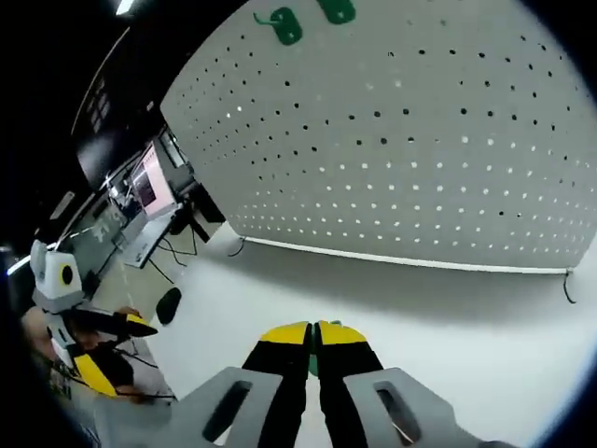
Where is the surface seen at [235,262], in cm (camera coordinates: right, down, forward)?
(-16.6, 7.4, 41.3)

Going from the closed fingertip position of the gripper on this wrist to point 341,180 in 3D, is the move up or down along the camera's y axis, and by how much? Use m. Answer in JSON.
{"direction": "up", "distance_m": 0.111}

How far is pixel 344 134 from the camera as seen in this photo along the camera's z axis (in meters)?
0.175

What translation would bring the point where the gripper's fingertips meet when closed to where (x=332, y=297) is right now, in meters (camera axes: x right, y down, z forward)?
(0.020, 0.041, 0.141)

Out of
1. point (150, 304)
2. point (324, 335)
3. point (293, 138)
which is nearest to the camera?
point (324, 335)

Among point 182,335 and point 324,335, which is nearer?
point 324,335

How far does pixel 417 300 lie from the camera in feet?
0.704

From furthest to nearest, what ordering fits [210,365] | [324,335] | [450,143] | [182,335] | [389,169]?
[182,335]
[210,365]
[389,169]
[450,143]
[324,335]

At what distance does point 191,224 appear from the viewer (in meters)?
0.728

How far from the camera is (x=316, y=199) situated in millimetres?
257

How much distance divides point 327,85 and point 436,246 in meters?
0.221

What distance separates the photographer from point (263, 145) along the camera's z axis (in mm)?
228

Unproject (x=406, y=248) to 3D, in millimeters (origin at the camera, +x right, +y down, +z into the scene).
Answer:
(128, 26, 242)

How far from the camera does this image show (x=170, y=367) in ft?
0.786

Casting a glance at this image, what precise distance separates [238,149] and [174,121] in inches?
6.98

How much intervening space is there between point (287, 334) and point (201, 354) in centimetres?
29.6

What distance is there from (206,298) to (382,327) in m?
0.342

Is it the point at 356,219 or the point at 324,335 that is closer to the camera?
the point at 324,335

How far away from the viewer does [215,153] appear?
281 mm

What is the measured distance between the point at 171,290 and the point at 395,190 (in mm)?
512

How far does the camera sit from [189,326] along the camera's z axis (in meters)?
0.311

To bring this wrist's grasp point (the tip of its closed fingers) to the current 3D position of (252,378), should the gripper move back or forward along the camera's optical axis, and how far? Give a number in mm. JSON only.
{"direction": "back", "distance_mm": 78}

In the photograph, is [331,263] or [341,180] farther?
[331,263]

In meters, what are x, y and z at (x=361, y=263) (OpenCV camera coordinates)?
(0.079, 0.052, 0.294)

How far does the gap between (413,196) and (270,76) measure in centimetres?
19.5

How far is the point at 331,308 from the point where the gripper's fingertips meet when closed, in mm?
140

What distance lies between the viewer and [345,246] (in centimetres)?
30.0
